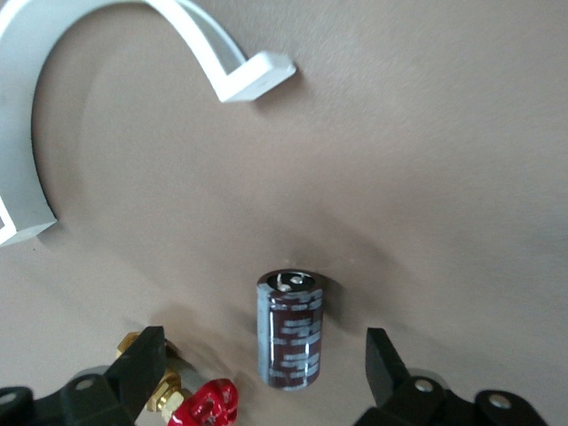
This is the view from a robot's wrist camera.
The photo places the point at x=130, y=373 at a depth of 4.7 inches.
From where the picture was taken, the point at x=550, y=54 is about 4.6 inches away.
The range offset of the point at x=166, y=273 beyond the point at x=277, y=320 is 2.0 inches.
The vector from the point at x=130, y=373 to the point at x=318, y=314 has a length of 3.0 inches.
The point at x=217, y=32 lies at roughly 5.7 inches from the camera.
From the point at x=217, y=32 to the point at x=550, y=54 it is 4.9 inches.
